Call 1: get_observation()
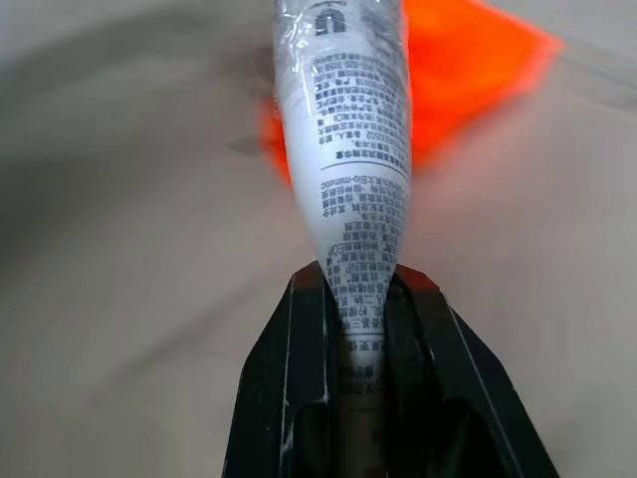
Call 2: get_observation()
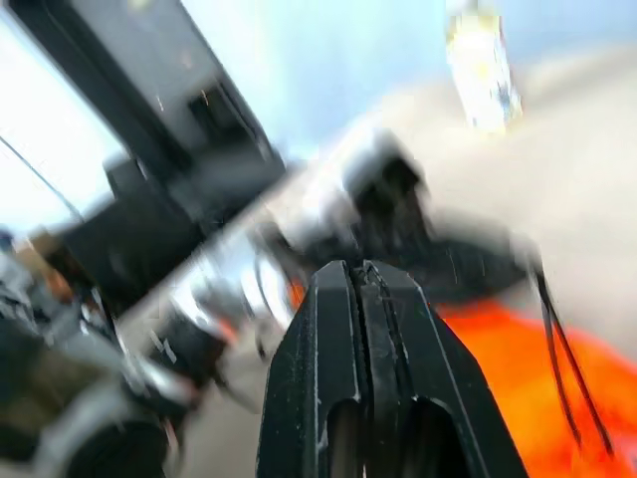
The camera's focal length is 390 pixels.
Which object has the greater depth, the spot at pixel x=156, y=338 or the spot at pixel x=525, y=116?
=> spot at pixel x=525, y=116
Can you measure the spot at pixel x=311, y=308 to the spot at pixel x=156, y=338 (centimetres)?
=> 28.0
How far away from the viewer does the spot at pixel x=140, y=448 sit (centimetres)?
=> 27.6
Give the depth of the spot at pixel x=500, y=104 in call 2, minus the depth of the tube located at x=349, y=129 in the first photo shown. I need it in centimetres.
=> 38.4
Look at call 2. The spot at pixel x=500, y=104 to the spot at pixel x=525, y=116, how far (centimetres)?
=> 5.7
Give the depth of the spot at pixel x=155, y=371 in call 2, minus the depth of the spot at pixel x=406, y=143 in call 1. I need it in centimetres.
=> 20.5
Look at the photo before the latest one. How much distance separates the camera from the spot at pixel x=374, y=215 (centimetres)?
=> 7.7
